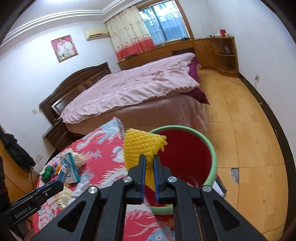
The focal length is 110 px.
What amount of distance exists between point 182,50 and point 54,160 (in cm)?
303.8

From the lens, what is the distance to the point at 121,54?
290.5 cm

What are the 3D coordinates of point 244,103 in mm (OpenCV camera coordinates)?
(1173, -309, 991)

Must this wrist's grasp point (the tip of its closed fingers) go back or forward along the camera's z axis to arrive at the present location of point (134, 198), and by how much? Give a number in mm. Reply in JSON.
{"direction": "back", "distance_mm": 64}

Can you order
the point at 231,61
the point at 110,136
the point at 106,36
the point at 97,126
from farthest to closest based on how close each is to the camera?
the point at 106,36
the point at 231,61
the point at 97,126
the point at 110,136

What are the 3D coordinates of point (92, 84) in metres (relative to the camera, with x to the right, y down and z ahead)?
(-1.276, -0.999, 2.206)

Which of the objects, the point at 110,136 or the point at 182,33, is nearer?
the point at 110,136

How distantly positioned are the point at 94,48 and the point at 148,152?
3.350m

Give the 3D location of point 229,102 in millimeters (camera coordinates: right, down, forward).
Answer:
(991, -315, 1098)

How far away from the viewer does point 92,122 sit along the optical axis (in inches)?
43.48

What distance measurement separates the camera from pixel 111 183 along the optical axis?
0.229 m

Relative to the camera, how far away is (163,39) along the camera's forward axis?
254.0 centimetres

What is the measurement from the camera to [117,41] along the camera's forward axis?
2.689 metres

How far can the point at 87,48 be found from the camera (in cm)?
205.6

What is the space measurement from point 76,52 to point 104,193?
9.934ft

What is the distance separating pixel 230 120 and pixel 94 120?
137.1 cm

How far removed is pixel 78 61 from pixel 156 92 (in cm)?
246.0

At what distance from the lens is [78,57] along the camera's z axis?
189.6cm

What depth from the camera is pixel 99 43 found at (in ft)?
7.592

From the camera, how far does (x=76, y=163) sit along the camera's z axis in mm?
283

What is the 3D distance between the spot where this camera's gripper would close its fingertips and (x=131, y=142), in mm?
35

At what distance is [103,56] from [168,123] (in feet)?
10.046

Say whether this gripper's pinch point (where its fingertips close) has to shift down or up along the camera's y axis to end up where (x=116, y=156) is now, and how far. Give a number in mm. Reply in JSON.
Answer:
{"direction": "down", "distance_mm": 38}

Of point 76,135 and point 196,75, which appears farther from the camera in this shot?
point 76,135

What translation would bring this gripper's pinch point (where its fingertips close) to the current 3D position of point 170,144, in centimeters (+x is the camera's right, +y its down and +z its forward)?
(7.0, 1.5, 23.3)

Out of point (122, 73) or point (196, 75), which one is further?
point (122, 73)

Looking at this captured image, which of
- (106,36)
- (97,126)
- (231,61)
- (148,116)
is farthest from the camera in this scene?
(106,36)
